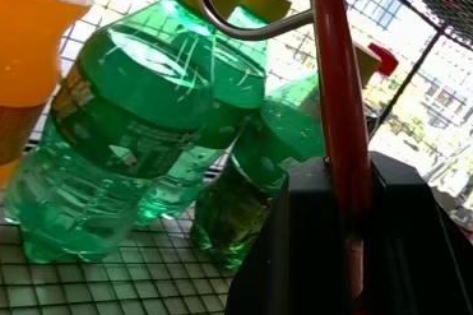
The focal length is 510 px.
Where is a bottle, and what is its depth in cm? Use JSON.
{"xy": [135, 97], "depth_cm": 20.5}
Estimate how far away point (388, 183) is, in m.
0.077
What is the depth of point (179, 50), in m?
0.217
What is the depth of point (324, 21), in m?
0.079
